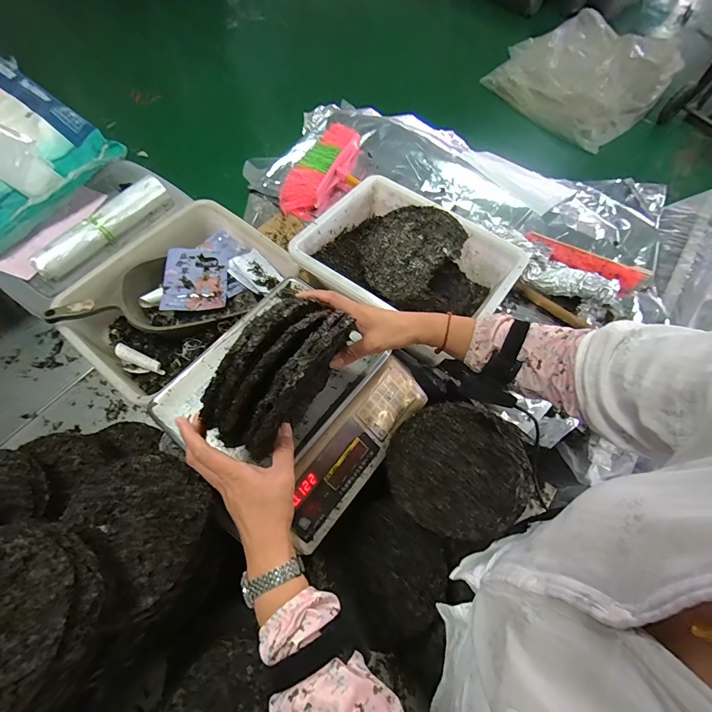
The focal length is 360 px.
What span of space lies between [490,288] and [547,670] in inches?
25.34

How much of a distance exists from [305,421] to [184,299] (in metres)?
0.387

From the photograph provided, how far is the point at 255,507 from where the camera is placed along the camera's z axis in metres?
0.360

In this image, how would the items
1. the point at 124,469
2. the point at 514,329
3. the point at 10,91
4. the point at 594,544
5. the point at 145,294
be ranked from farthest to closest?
the point at 10,91
the point at 145,294
the point at 124,469
the point at 514,329
the point at 594,544

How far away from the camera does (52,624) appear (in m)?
0.377

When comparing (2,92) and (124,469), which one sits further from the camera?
(2,92)

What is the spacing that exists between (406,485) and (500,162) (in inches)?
34.68

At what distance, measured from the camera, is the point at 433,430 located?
0.598 m

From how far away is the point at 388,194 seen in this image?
0.767m

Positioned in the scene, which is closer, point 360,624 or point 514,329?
point 514,329

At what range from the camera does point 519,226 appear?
89.1cm

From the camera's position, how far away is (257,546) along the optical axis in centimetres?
35.6

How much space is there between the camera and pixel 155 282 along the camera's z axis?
2.441 ft

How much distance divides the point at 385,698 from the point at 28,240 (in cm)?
105.7

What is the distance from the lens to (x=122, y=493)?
0.520 m

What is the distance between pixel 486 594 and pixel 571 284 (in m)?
0.635

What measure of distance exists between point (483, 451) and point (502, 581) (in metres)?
0.284

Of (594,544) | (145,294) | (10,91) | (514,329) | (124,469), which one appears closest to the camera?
(594,544)

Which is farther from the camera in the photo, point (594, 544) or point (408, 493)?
point (408, 493)

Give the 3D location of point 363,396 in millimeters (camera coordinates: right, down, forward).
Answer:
(12, 66, 586)

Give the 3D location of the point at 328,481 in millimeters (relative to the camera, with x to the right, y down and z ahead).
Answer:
(-42, 195, 561)

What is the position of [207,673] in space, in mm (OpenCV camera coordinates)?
(-214, 458, 521)

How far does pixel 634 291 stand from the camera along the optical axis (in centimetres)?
78.5
